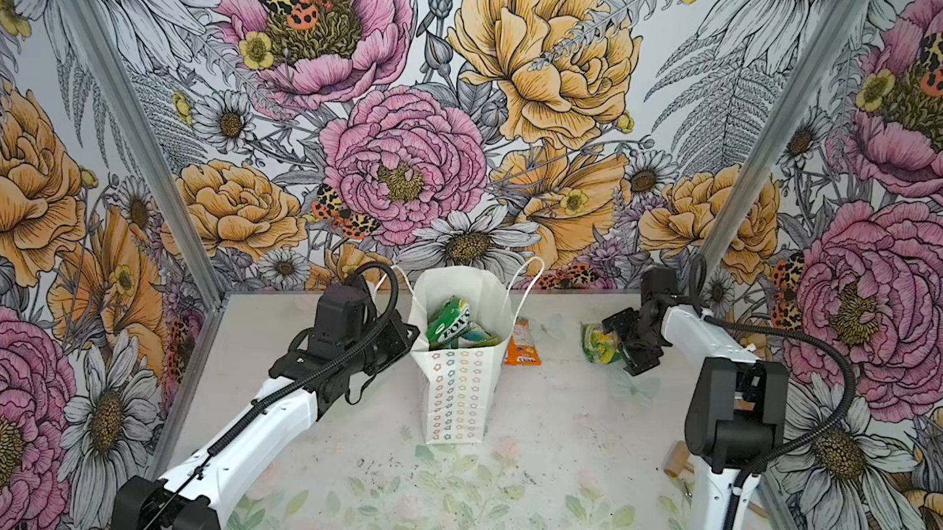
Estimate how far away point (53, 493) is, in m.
0.743
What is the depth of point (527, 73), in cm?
87.9
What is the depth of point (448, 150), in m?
0.988
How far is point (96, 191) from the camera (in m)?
0.836
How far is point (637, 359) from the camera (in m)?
0.959
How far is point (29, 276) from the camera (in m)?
0.699
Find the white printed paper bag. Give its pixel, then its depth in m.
(458, 385), 0.853 m
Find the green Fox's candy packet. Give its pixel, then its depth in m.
(474, 334), 0.894 m
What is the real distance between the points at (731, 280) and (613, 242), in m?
0.270
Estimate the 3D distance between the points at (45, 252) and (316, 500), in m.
0.578
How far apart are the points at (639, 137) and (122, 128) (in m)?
0.970
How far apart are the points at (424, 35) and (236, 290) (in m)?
0.754
